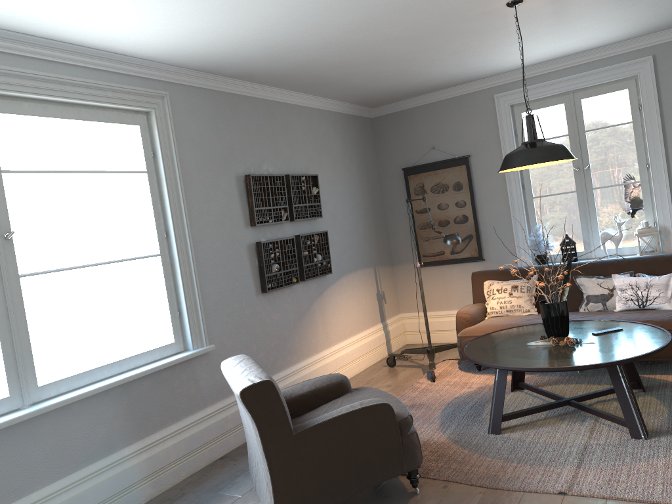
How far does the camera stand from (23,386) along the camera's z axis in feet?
9.92

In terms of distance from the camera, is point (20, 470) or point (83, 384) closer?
point (20, 470)

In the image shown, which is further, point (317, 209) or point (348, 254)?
point (348, 254)

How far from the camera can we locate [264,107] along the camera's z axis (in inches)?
197

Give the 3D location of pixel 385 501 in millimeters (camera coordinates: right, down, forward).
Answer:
(260, 1331, 3055)

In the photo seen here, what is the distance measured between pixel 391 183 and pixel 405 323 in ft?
5.35

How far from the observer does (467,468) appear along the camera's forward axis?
3269 mm

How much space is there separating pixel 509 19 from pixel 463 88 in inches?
77.9

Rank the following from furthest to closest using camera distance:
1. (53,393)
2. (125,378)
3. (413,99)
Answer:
1. (413,99)
2. (125,378)
3. (53,393)

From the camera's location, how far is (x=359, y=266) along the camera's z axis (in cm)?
611

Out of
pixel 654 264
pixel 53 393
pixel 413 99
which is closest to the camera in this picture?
pixel 53 393

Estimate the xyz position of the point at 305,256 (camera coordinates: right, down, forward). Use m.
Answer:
(-0.27, 0.08, 5.17)

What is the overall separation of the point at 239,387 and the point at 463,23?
2.91m

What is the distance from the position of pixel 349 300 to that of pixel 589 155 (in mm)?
2728

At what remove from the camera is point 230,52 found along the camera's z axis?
3.93 meters

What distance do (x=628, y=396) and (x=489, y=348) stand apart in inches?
35.3

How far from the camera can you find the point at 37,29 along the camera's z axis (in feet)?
10.1

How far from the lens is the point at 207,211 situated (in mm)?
4276

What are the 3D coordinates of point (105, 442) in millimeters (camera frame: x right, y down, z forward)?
(-1331, 1121, 3357)

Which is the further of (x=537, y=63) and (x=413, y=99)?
(x=413, y=99)

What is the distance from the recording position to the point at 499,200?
6082 mm

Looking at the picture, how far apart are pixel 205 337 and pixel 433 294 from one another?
322cm

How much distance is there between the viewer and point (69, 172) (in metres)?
3.39
